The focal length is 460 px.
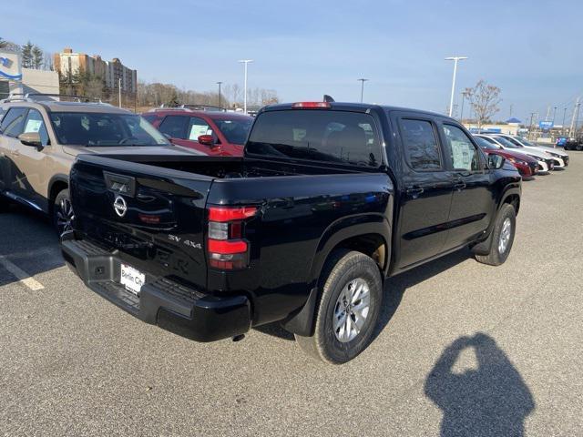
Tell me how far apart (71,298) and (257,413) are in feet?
7.86

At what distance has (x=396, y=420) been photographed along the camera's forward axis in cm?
280

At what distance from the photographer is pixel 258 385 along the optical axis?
310 cm

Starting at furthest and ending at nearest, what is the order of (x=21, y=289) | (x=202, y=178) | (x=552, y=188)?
(x=552, y=188), (x=21, y=289), (x=202, y=178)

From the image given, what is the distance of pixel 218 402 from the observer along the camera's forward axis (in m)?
2.89

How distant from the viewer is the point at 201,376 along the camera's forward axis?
3.17m

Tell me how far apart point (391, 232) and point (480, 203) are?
2.00m

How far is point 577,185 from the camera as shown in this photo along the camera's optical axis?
16938mm

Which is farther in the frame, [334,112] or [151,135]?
[151,135]

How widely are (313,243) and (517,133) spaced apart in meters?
71.3

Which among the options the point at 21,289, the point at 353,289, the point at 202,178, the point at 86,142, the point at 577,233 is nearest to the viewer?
the point at 202,178

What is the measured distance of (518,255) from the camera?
6.72 meters

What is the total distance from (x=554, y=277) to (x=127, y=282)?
16.7 ft

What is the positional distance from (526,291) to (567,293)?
1.44 ft

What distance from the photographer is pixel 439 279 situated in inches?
215

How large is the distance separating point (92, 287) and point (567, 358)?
369 cm

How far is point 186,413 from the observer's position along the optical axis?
2768 mm

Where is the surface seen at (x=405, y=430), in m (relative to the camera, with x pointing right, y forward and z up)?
(0.67, 2.71, -1.24)

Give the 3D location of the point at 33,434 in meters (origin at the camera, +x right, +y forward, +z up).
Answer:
(-1.40, 2.51, -1.17)

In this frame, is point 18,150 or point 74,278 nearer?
point 74,278

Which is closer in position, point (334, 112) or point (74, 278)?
point (334, 112)

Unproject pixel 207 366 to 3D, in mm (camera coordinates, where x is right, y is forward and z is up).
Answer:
(-599, 3301, -1053)

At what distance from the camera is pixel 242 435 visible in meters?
2.61
